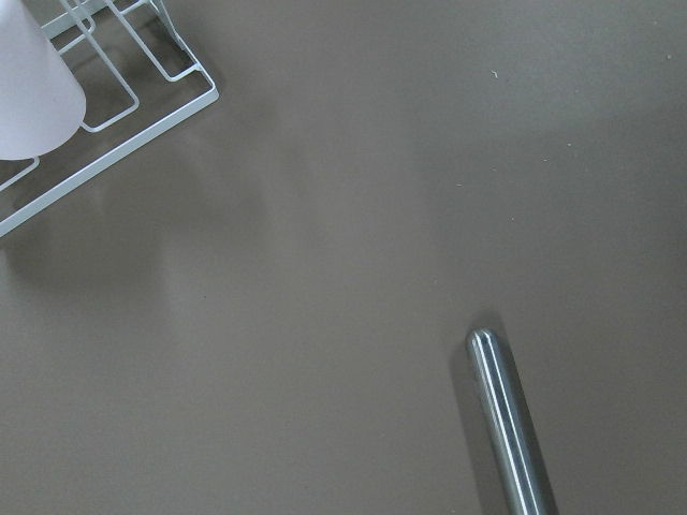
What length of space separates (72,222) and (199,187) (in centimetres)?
9.7

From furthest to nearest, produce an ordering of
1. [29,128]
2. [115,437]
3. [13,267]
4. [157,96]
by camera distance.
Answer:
[157,96], [13,267], [115,437], [29,128]

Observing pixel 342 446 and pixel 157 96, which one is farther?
pixel 157 96

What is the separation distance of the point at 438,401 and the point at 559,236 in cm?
15.8

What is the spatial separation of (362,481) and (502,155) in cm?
26.8

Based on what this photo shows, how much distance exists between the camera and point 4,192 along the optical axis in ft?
1.241

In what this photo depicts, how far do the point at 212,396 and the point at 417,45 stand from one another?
12.77 inches

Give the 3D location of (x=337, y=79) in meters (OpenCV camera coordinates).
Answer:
(-0.005, -0.148, 0.411)

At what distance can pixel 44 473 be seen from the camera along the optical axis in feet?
1.102

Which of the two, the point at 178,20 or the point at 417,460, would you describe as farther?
the point at 178,20

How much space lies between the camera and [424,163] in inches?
15.60

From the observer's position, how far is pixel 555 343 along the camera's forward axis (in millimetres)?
367

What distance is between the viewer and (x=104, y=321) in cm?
36.0

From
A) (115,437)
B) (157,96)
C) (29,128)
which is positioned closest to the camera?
(29,128)

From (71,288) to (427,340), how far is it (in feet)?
0.864

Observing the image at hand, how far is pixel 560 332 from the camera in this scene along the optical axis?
36.9cm

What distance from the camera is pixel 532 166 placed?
0.399 metres

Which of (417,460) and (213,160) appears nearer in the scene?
(417,460)

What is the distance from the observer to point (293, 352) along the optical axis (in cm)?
35.9

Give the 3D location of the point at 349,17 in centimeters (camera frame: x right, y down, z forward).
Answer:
(0.4, -20.7, 42.5)

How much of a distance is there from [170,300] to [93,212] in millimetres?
92

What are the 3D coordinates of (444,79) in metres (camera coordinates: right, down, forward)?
(0.083, -0.150, 0.414)

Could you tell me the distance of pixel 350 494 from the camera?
1.113ft
